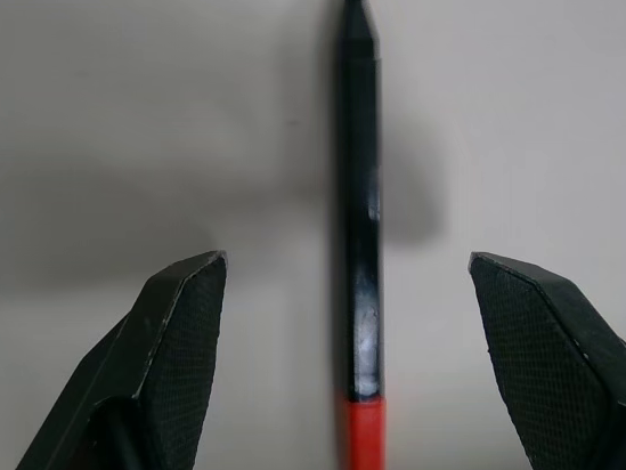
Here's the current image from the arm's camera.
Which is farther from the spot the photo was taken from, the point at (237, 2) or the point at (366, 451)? The point at (366, 451).
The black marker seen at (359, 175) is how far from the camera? 10.4 cm.
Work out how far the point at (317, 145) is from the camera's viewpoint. 10.3 cm.
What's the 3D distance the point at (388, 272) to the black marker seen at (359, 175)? 2.5 cm.
